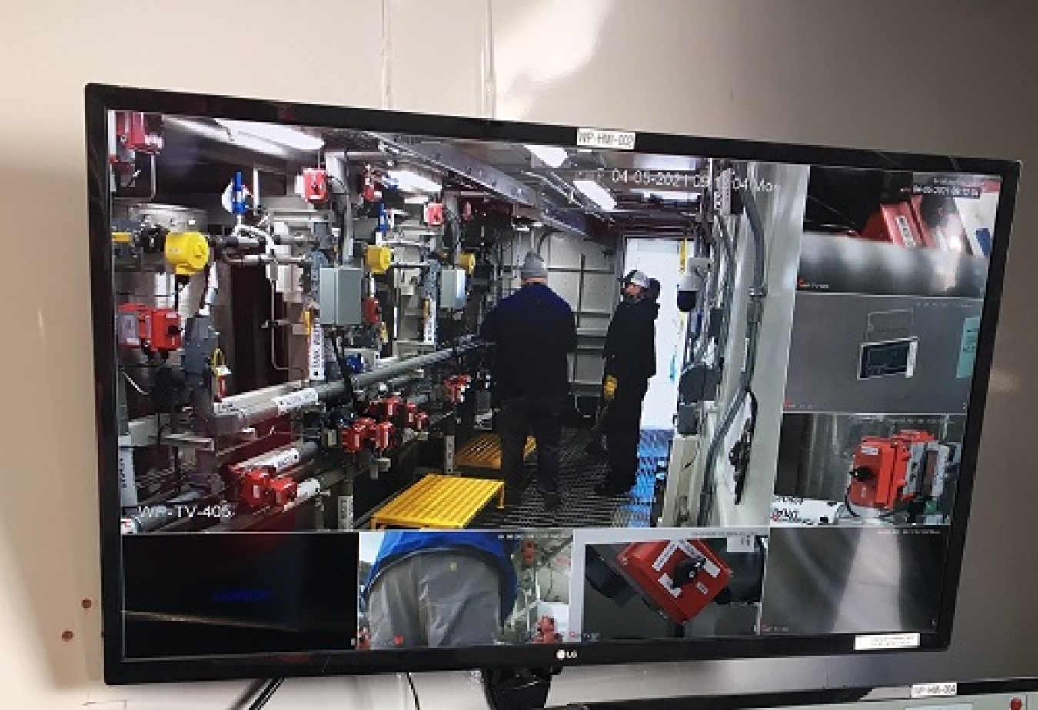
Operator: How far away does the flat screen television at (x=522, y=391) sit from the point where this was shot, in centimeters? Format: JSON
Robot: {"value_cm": 111.5}
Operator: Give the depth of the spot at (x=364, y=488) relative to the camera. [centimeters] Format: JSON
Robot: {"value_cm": 110.9}
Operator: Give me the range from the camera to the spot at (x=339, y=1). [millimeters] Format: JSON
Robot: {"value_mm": 1181}
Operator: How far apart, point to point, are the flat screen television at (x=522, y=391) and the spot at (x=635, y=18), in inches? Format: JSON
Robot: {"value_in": 18.5}
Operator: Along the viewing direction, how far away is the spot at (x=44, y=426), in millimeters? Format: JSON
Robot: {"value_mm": 1157}
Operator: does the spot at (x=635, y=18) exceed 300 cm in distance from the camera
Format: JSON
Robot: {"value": false}
